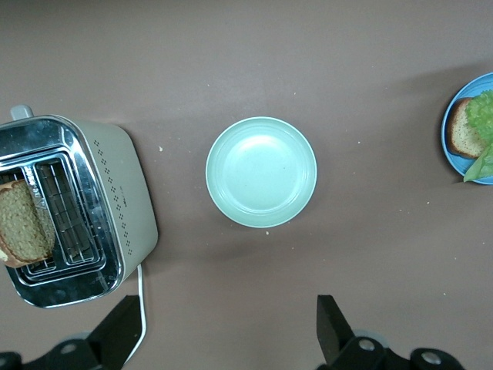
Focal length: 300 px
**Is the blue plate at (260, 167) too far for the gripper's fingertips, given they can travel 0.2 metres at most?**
yes

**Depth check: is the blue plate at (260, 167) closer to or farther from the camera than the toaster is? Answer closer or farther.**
farther

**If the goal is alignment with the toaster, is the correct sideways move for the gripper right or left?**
left

